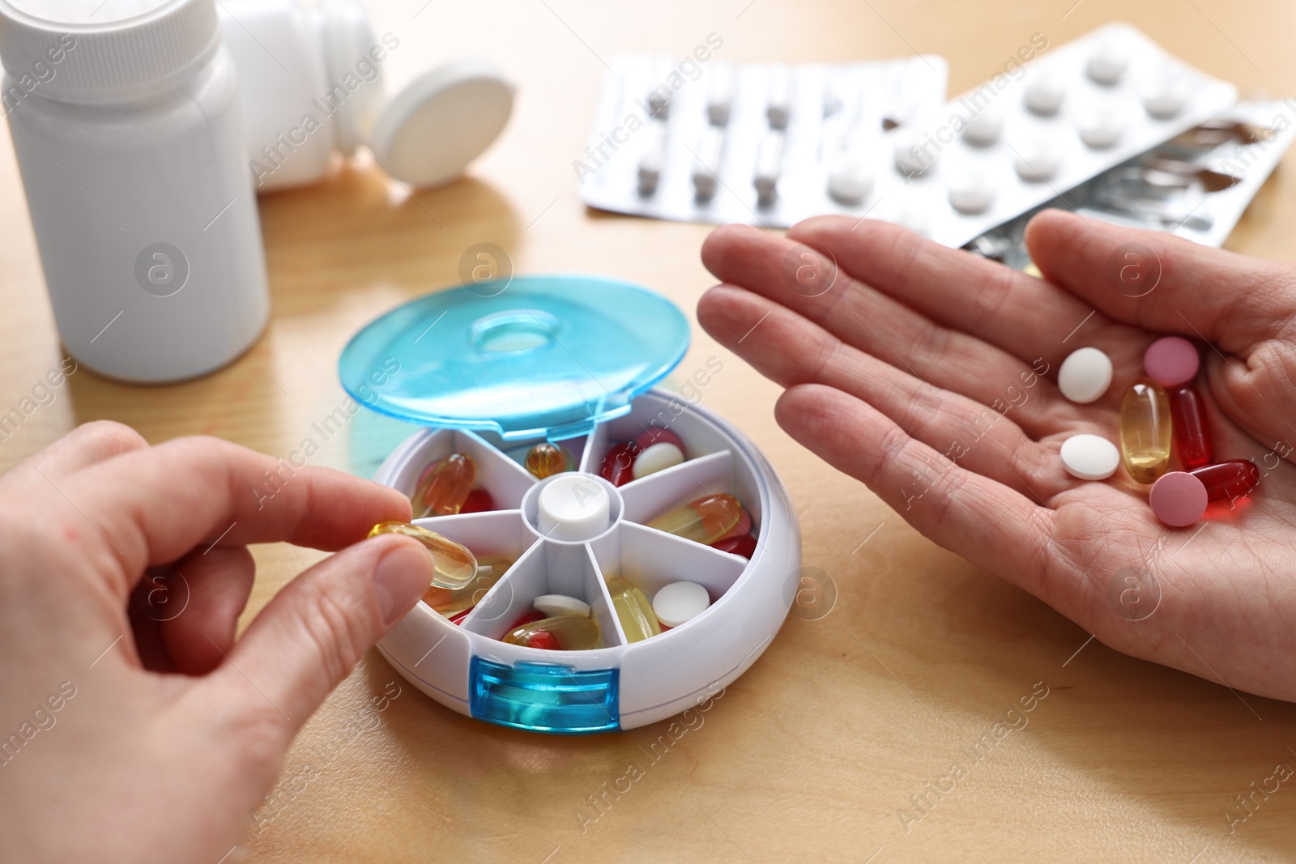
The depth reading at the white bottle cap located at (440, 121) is four hundred twenty-four millimetres.
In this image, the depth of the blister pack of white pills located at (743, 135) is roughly four hundred fifty-six millimetres.
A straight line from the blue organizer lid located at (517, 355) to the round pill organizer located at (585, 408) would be twenty-five millimetres long.
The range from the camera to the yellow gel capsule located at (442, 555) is three hundred fifteen millimetres.
